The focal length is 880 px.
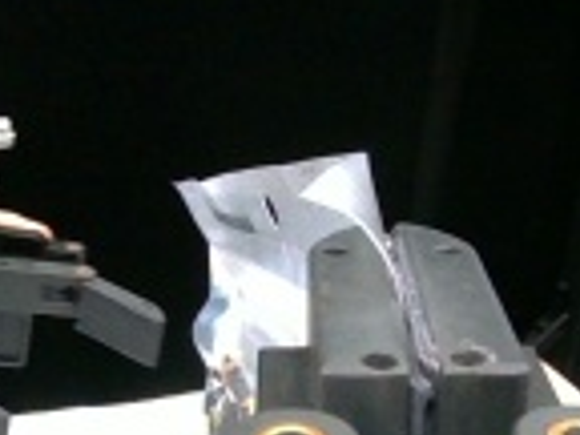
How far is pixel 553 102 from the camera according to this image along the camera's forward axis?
5.196ft

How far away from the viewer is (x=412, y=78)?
1451 millimetres

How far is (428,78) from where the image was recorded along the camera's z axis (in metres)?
1.462

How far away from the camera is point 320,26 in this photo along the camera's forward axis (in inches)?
53.23

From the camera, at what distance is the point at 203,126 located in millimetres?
1338

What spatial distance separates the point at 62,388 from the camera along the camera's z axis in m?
1.320

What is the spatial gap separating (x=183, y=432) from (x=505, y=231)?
1.163m

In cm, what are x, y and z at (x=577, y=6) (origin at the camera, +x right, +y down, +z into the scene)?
(50.5, -37.0, 152.8)

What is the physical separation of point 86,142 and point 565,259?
0.925m

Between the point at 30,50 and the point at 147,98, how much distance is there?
0.176 m

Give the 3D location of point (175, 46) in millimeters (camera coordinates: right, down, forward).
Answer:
(-165, -247, 1273)

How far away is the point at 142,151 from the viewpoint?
1312mm

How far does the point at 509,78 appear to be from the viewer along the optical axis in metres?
1.525

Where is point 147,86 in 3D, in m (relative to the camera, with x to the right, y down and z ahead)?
(-0.206, -0.189, 1.277)

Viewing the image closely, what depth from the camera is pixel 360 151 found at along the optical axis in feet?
4.795
